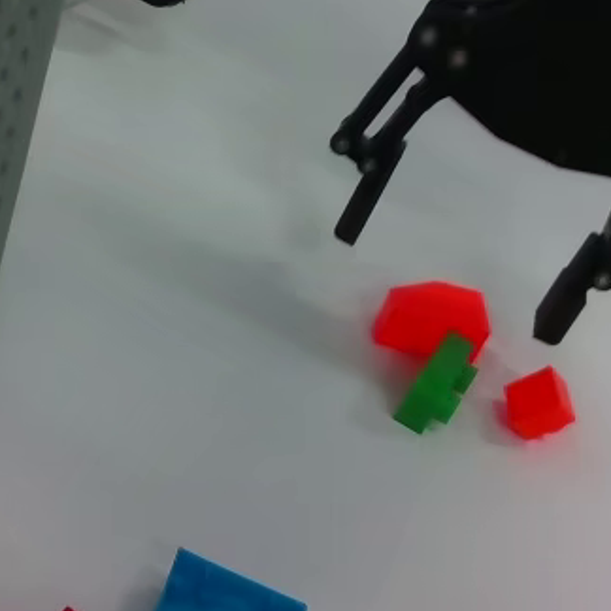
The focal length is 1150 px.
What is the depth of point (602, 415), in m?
0.351
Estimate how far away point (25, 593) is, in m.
0.257
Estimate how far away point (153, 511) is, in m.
0.283
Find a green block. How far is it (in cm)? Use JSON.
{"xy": [432, 400], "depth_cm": 31.9}
